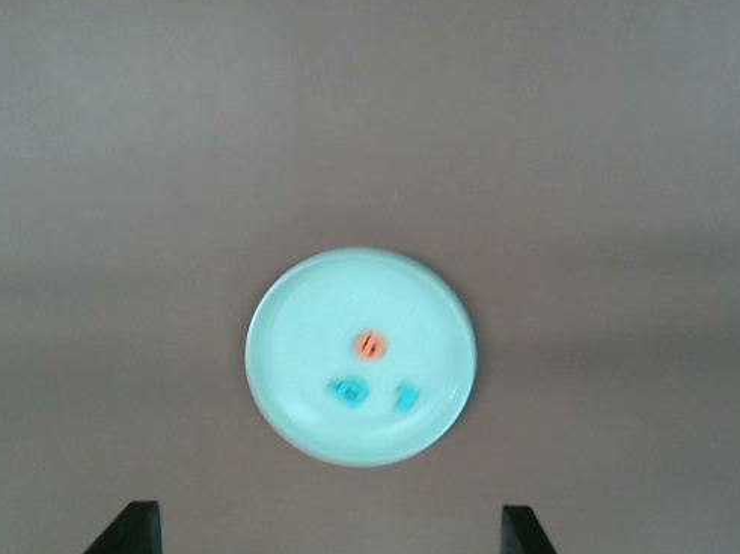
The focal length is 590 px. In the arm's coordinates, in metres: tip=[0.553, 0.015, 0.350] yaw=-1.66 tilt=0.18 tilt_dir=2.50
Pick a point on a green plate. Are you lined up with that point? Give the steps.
Green plate: pixel (290, 395)
Spot straight below the gripper: (396, 269)
Error right in the picture ≈ -0.098 m
Error up in the picture ≈ -0.120 m
Picture right, in the arm's axes = (cos(yaw), sin(yaw)) = (cos(-1.66), sin(-1.66)) = (-0.089, -0.996)
Picture up, in the arm's axes = (-sin(yaw), cos(yaw)) = (0.996, -0.089)
Move = error right × picture right + error up × picture up = -0.098 × (-0.089, -0.996) + (-0.120) × (0.996, -0.089) = (-0.111, 0.108) m
Goal = tip + move = (0.553, 0.015) + (-0.111, 0.108) = (0.442, 0.123) m
Length of the move = √((-0.111)² + 0.108²) = 0.155 m
Lined up (within 0.02 m)? 0.155 ≥ 0.02, so no
